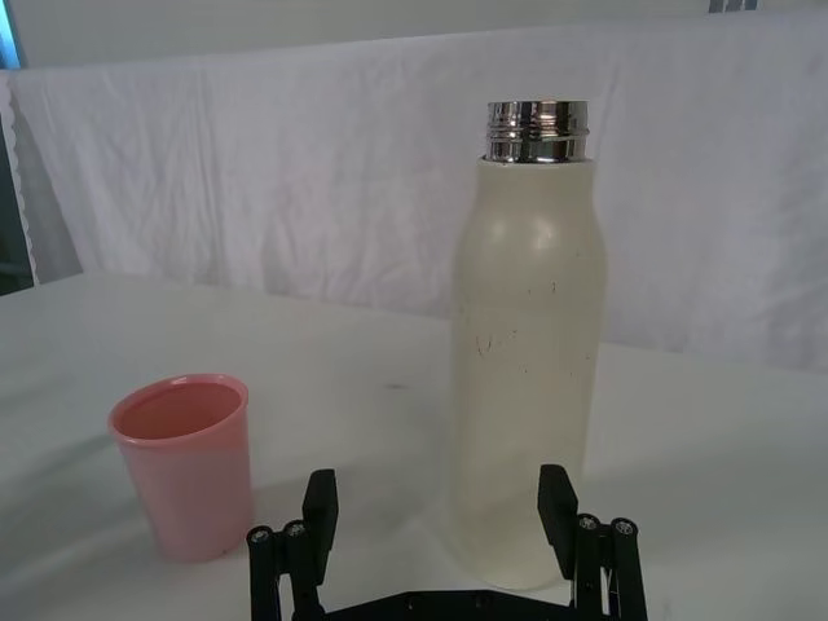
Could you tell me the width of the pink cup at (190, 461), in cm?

5.9 cm

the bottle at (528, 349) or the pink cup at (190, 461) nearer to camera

the bottle

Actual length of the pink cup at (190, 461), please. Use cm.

9.9 cm

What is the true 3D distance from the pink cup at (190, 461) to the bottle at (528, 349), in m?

0.167 m

